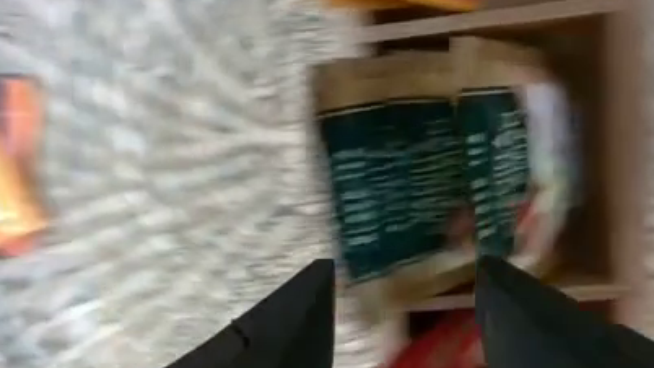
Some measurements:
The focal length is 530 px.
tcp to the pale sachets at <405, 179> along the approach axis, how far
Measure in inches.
1.3 inches

